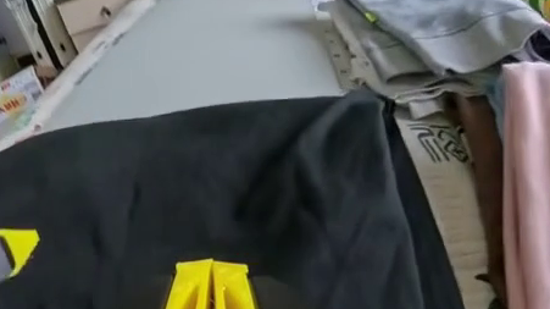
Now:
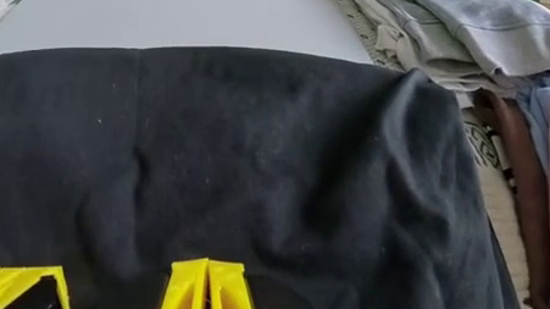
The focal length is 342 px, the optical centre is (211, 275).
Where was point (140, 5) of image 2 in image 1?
[164, 79]
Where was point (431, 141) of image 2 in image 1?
[345, 147]
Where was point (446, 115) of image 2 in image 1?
[365, 123]
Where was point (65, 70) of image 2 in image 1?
[102, 137]
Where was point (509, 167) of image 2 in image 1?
[473, 158]
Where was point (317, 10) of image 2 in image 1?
[306, 56]
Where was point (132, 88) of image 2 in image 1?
[142, 145]
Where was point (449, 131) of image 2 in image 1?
[363, 135]
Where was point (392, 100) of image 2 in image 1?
[314, 123]
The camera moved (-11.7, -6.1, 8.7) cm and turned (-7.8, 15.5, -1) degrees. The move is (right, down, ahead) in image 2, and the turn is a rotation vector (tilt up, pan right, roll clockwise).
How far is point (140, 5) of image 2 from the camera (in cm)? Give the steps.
Match in image 1: (164, 79)
Lens distortion: too large to triangulate
Depth ≈ 35.6 cm
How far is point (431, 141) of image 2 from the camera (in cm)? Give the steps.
Match in image 1: (345, 147)
Lens distortion: too large to triangulate
Depth ≈ 21.8 cm
